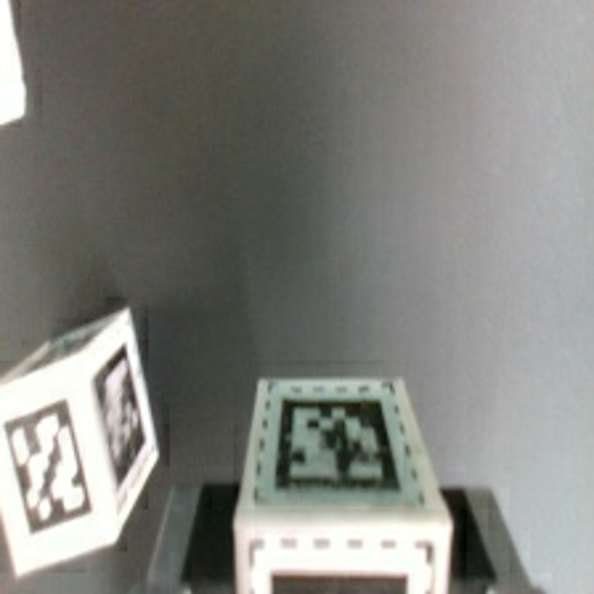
In this image, the depth of the point at [340, 359] is roughly 13.5 cm.
From the viewpoint of this photo, the point at [86, 234] is 13.5 cm away.
From the viewpoint of this photo, the point at [380, 112] is 12.4 cm away.
Seen from the camera, of the point at [155, 322] and the point at [330, 468] the further one is the point at [155, 322].
